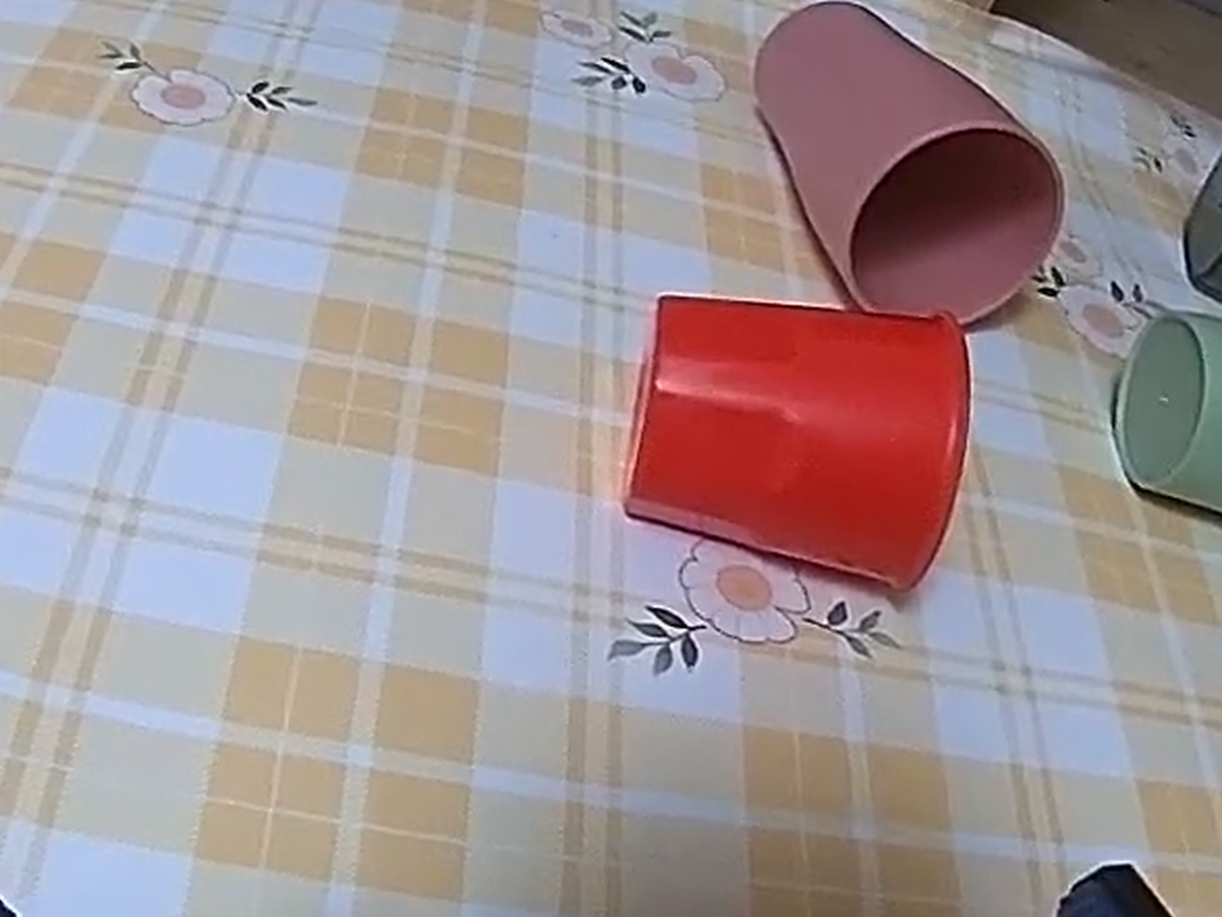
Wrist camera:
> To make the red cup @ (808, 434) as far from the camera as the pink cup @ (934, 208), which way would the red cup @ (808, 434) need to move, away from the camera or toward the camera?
away from the camera
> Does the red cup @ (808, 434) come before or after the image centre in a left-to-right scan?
after
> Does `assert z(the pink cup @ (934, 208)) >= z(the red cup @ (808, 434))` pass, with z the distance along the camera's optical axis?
yes
